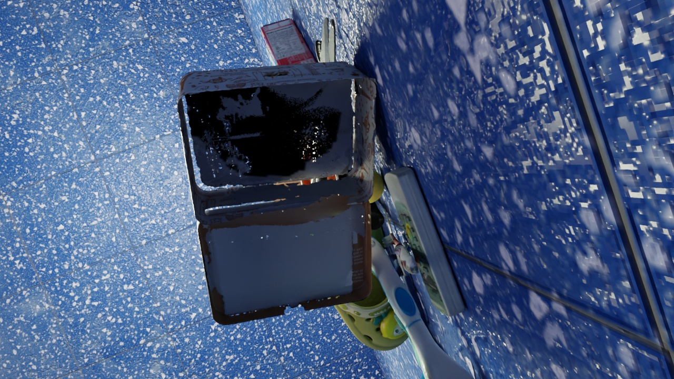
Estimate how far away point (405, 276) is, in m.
0.63
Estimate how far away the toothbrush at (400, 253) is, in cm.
49.1
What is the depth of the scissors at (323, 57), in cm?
56.0
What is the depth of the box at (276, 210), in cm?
49.0
